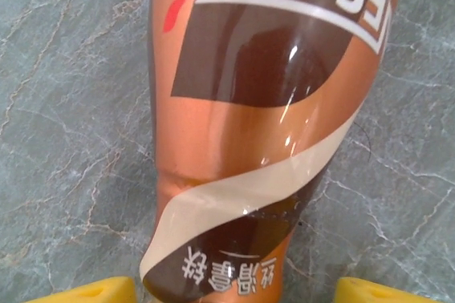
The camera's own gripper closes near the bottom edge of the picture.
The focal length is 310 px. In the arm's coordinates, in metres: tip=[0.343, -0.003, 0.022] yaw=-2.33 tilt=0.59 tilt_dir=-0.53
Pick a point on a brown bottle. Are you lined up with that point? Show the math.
Brown bottle: pixel (247, 144)
Spot straight below the gripper: (235, 291)
Error right in the picture ≈ 0.008 m
Error up in the picture ≈ 0.037 m
Picture right, in the arm's axes = (cos(yaw), sin(yaw)) = (cos(-2.33), sin(-2.33)) = (-0.688, -0.725)
Picture up, in the arm's axes = (-sin(yaw), cos(yaw)) = (0.725, -0.688)
Move = error right · picture right + error up · picture up = 0.008 · (-0.688, -0.725) + 0.037 · (0.725, -0.688) = (0.021, -0.031) m
Goal = tip + move = (0.343, -0.003) + (0.021, -0.031) = (0.364, -0.034) m
Length of the move = √(0.021² + (-0.031)²) = 0.037 m
Lined up (within 0.02 m)? 0.037 ≥ 0.02, so no
